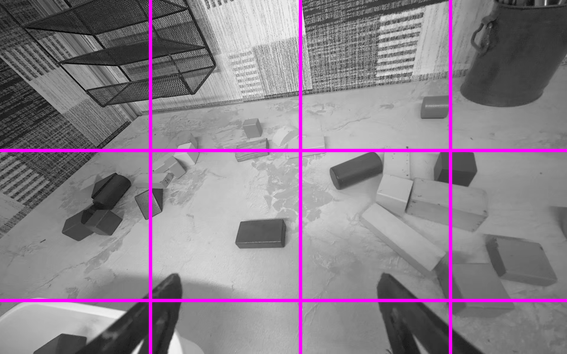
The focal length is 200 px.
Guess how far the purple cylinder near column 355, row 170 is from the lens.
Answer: 10.0 inches
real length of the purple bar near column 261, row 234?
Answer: 2.4 inches
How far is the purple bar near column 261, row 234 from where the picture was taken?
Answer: 9.6 inches
